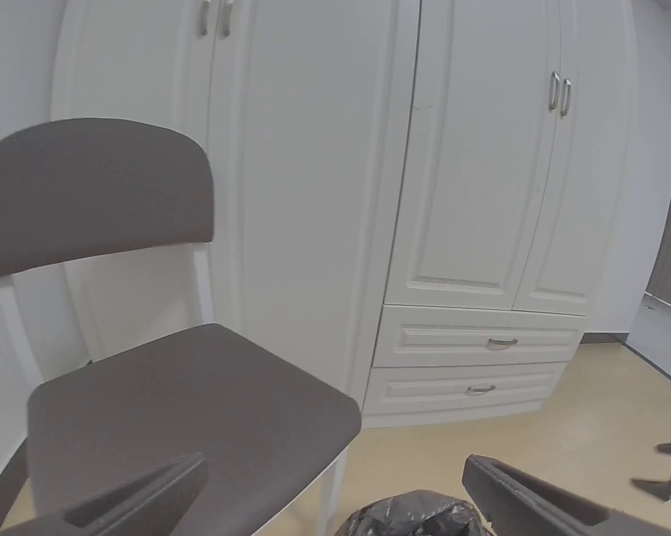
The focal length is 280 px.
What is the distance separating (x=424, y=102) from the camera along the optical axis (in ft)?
1.800

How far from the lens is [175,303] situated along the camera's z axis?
1.955 ft

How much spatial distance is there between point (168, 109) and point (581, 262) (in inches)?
45.23

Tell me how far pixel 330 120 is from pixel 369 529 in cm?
73.1

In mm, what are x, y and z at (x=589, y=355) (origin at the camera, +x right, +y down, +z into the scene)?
(1724, 503, 1424)

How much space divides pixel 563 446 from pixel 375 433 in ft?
2.394

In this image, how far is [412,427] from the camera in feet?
2.681

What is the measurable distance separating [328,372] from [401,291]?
11.28 inches

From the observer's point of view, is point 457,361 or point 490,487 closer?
point 490,487

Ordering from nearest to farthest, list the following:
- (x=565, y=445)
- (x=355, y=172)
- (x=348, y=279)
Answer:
1. (x=355, y=172)
2. (x=348, y=279)
3. (x=565, y=445)

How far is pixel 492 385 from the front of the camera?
804mm

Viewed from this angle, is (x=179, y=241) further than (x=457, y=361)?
No

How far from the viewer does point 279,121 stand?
0.528 metres

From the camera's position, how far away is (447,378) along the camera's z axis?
76.7 cm

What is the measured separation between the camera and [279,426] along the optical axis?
11.11 inches

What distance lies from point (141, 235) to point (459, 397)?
943 millimetres

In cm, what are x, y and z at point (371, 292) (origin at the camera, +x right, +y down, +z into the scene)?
(8.4, 5.6, 65.5)

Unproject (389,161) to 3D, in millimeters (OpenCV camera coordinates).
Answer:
(112, -224, 577)

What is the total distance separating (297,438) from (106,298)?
0.610m

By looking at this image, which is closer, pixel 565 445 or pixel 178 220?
pixel 178 220

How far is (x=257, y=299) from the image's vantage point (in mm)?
626

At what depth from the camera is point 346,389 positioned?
2.414 ft

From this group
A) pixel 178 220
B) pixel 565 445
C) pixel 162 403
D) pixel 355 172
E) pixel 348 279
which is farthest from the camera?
pixel 565 445
